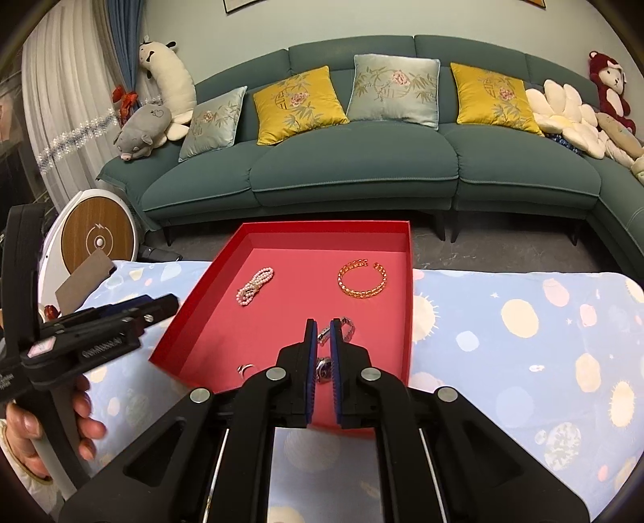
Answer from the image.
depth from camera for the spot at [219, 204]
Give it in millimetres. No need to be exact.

893 mm

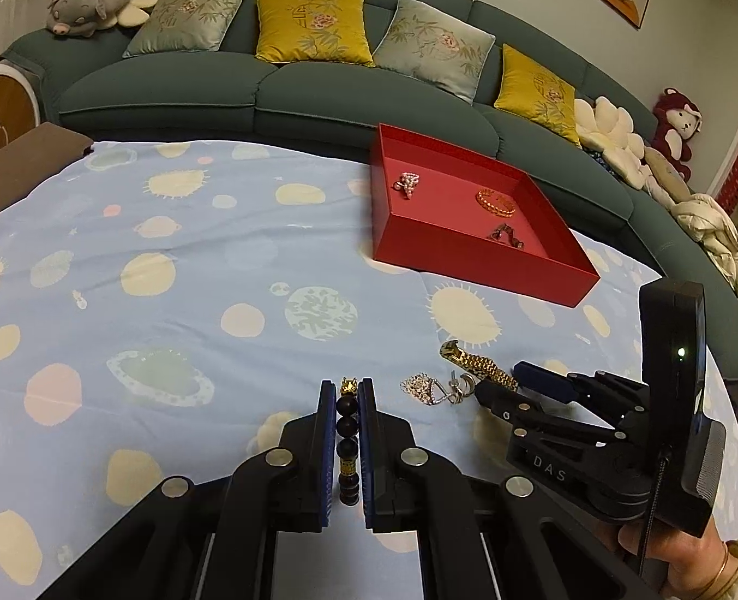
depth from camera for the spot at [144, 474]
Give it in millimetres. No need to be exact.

128 mm

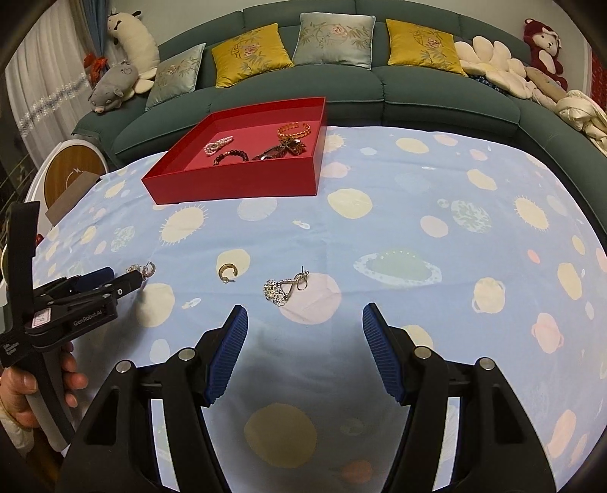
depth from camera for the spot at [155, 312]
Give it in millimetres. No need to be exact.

182 mm

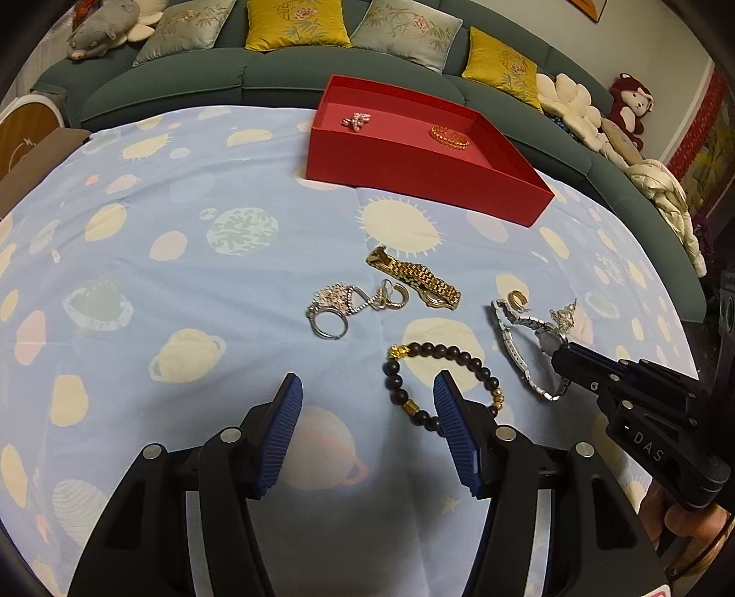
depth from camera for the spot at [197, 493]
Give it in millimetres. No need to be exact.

91 mm

